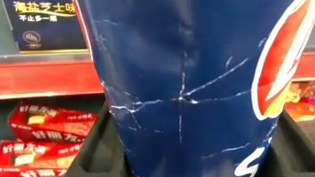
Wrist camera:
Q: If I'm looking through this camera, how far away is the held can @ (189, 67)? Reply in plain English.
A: 0.05 m or so.
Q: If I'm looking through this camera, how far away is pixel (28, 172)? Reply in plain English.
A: 0.56 m or so.
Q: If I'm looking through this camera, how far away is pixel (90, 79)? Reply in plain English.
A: 0.34 m or so.
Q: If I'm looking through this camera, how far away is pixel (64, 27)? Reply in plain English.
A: 0.30 m or so.
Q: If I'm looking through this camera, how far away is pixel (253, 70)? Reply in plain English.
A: 0.06 m or so.
